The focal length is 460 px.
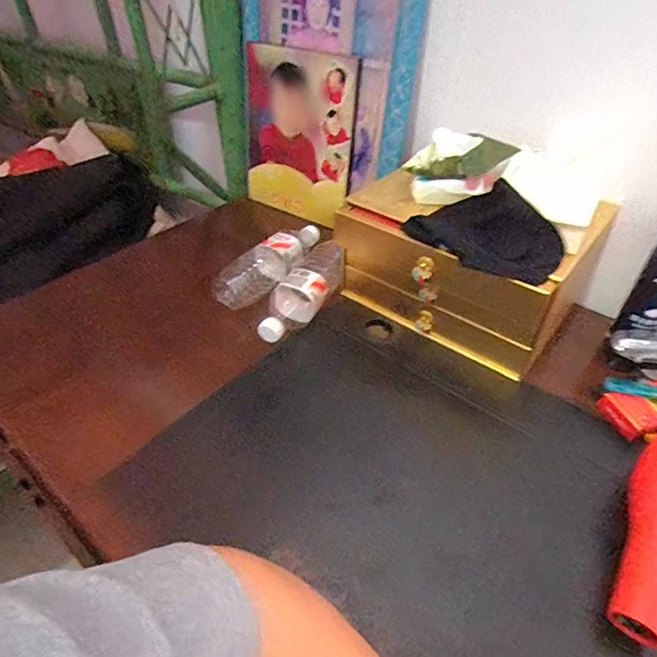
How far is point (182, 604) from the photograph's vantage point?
0.25 meters

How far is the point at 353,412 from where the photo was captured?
0.66m

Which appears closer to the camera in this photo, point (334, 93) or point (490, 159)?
point (490, 159)

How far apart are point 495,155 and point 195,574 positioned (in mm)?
567

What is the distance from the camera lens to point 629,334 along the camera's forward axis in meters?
0.63

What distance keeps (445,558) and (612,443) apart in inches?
9.89

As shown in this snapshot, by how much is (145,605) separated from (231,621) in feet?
0.18

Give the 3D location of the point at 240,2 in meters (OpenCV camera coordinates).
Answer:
(-0.162, -0.602, 0.846)

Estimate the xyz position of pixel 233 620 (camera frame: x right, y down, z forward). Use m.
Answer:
(-0.055, 0.170, 0.267)

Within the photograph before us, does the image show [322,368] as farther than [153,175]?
No

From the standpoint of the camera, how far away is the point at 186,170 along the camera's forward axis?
1234 mm

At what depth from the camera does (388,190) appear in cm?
66.2

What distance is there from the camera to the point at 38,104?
3.931 feet

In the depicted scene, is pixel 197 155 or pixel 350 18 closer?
pixel 350 18

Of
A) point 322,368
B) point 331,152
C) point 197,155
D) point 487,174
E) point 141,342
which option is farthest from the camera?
point 197,155

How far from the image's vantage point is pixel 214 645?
0.25 meters

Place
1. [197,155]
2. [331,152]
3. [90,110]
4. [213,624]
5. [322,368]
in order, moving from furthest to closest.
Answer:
[90,110] > [197,155] > [331,152] > [322,368] > [213,624]

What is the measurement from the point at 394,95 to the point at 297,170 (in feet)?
0.86

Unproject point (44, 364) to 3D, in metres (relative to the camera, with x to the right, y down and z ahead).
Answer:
(-0.604, 0.077, 0.976)

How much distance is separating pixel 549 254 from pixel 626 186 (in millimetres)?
343

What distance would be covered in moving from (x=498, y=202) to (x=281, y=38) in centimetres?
58.6

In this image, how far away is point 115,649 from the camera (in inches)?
8.07

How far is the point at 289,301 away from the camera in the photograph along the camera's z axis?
66.5 centimetres
